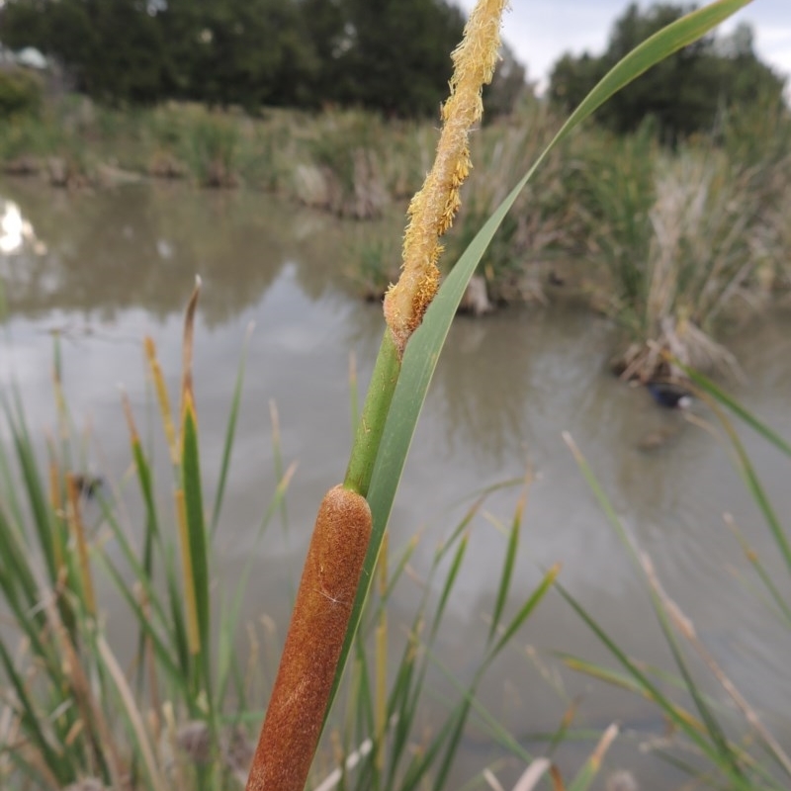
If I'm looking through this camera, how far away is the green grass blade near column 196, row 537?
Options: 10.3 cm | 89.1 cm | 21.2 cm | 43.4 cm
89.1 cm
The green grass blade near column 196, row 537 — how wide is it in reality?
1.4 cm
